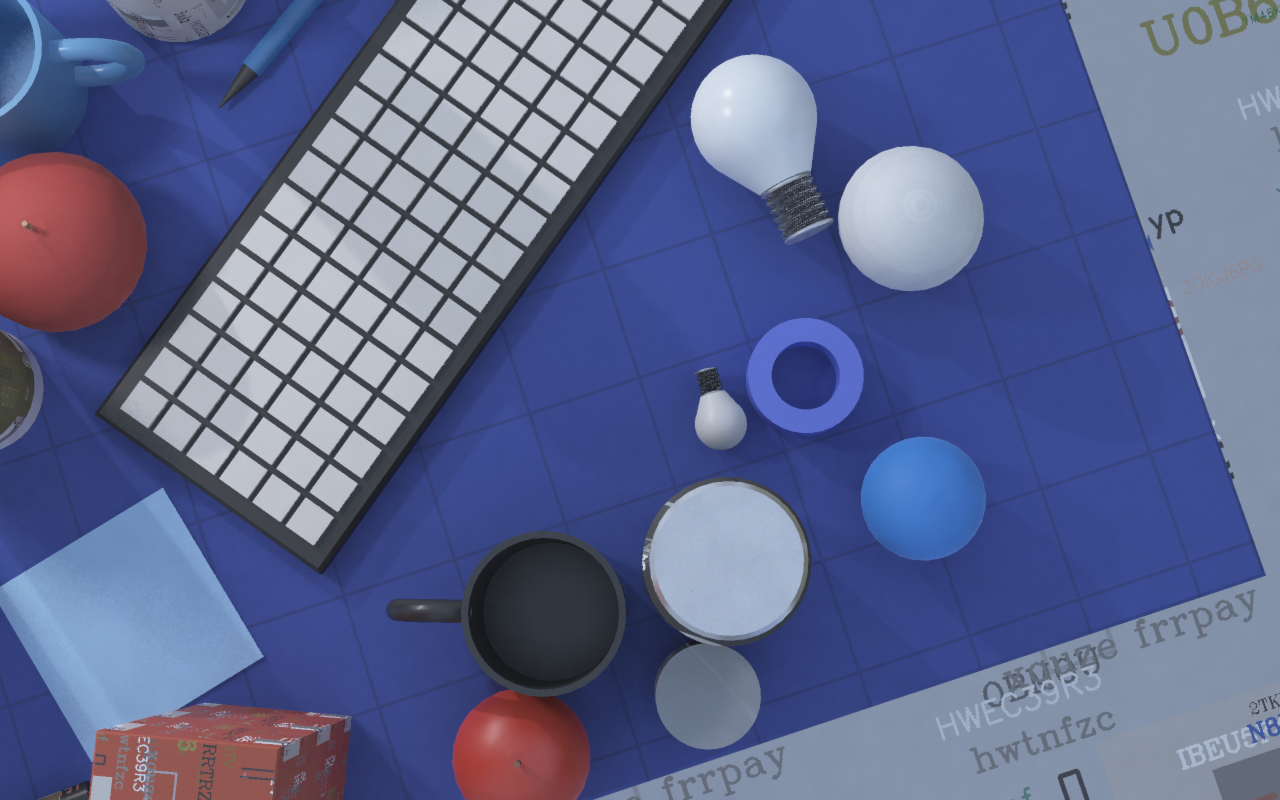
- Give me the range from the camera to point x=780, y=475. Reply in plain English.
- Close to 980 mm.
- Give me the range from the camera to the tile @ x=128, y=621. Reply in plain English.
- Close to 970 mm.
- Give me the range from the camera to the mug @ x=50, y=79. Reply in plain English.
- Close to 935 mm.
